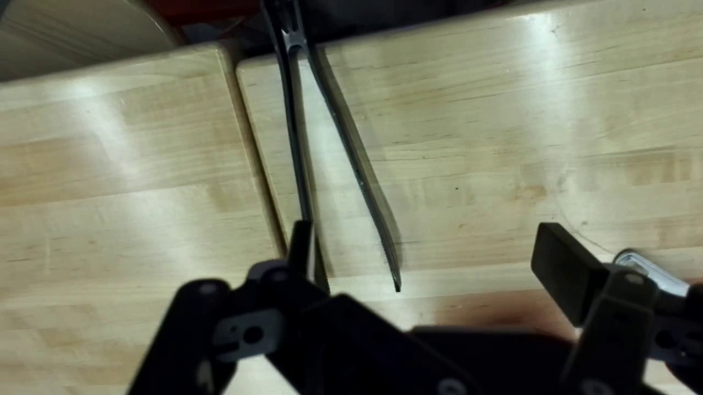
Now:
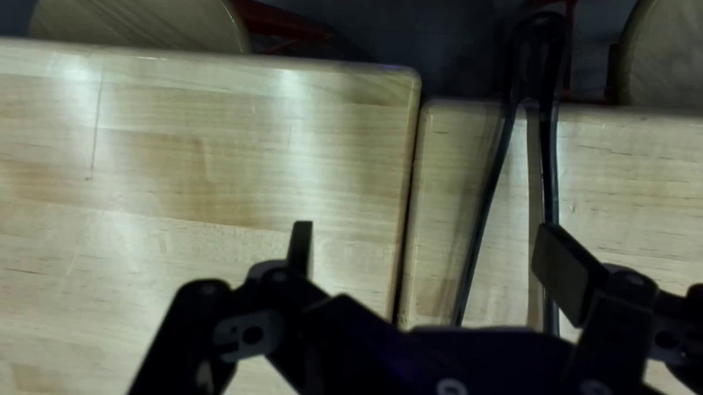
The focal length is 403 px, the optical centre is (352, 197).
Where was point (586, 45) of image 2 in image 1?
out of view
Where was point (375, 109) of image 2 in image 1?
[201, 80]
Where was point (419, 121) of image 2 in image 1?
[237, 80]
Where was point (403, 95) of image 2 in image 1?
[215, 64]
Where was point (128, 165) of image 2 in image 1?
[55, 165]
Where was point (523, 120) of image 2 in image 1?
[303, 60]
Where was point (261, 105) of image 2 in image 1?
[125, 97]
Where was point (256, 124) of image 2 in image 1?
[127, 112]
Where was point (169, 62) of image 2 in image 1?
[52, 83]
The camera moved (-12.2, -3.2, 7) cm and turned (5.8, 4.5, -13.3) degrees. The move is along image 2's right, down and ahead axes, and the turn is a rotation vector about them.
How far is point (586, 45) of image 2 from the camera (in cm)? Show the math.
In image 1: out of view, so can't triangulate
Depth by eye ≈ 105.1 cm
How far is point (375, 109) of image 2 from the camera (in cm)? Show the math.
In image 1: (201, 80)
Lens distortion: small
Without the rotation = (201, 80) rotated by (-5.8, -4.5, 13.3) degrees = (196, 85)
Parallax in x = 196 - 375 = -179 px
Pixels from centre = 196 - 352 = -156 px
Depth = (focal length * move right - pixels from centre * move ahead) / parallax = (403 * (-12.2) - (-156) * 7) / (-179) = (-4916.6 - (-1092)) / (-179) = -3824.6 / (-179) = 21.4 cm
